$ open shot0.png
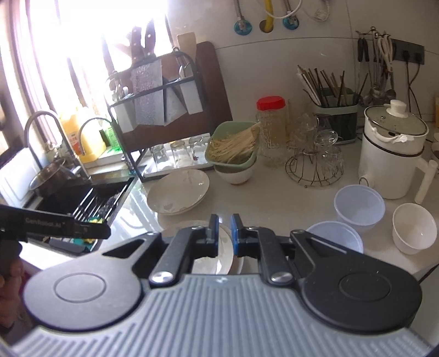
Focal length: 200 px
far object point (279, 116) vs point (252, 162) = point (279, 116)
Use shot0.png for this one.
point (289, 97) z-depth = 64.3 cm
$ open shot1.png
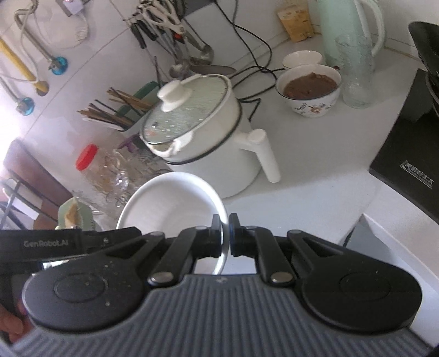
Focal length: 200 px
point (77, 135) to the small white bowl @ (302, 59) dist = 71.0 cm
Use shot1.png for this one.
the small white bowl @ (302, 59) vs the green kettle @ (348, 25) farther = the small white bowl
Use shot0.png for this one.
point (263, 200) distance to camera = 49.7 cm
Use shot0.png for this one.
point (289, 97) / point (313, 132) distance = 21.1 cm
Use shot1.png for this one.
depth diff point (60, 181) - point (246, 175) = 13.2 cm
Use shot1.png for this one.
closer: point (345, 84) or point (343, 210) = point (343, 210)
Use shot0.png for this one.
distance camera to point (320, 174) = 51.8 cm
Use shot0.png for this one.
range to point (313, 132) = 49.7 cm
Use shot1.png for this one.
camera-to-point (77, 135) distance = 50.5 cm
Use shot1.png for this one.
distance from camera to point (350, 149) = 33.8 cm
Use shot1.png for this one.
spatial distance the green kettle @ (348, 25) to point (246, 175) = 45.1 cm
